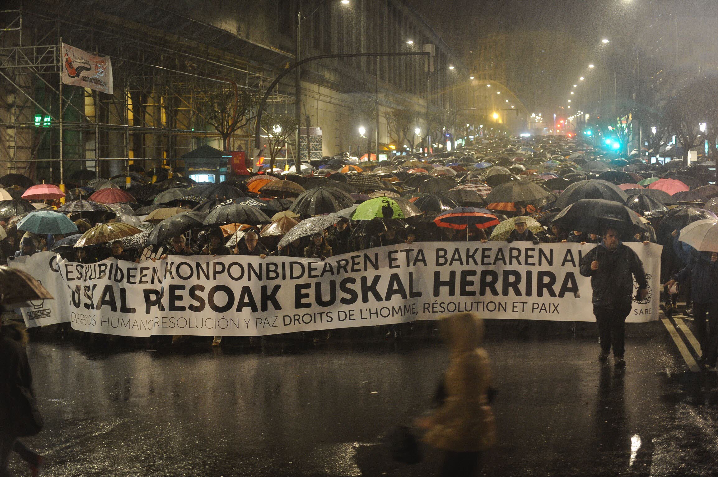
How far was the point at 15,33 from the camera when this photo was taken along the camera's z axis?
2728 centimetres

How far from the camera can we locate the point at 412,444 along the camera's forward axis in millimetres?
4102

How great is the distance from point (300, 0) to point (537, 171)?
1496 cm

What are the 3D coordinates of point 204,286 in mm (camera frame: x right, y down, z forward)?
(-2009, 624, 10148)

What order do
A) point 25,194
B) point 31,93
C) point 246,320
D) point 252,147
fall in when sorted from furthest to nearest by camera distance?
point 252,147 > point 31,93 > point 25,194 > point 246,320

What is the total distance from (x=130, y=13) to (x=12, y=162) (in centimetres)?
970

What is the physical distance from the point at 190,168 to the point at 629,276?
2095 centimetres

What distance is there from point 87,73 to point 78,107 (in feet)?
23.3

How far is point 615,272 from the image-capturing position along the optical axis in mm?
8211

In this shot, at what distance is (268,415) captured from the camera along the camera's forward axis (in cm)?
704

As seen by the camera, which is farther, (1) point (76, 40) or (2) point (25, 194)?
(1) point (76, 40)

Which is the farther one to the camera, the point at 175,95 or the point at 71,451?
the point at 175,95

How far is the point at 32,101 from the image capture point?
89.4 feet

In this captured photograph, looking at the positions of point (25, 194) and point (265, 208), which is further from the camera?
point (25, 194)

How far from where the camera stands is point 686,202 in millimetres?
14773

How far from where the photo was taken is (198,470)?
5.73 meters

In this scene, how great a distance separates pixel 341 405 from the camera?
7.36 metres

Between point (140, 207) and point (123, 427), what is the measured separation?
11630 mm

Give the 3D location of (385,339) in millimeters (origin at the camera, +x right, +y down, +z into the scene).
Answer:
(351, 1346, 10398)

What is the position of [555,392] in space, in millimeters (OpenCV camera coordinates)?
(1946, 1520, 7703)

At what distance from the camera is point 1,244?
44.0 feet

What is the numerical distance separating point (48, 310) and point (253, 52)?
38.4 metres

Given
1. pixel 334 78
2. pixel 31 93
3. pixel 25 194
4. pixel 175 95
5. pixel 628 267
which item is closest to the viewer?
pixel 628 267
